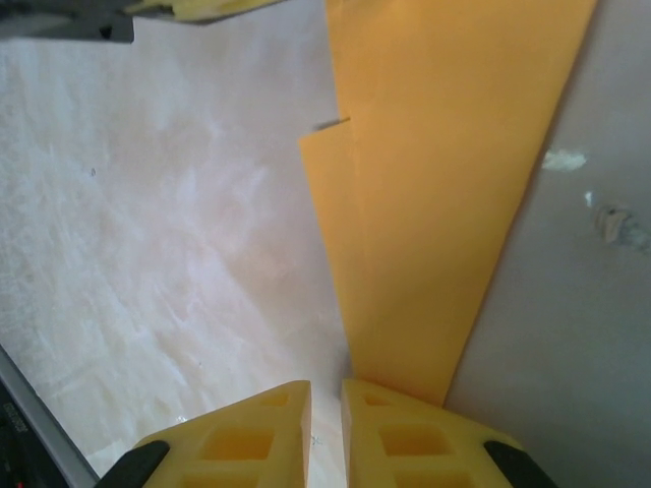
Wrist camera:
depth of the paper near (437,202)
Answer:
About 7.3 cm
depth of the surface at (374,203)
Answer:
About 8.2 cm
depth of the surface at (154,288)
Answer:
About 14.5 cm
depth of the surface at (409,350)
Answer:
About 8.2 cm
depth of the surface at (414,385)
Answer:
About 8.3 cm
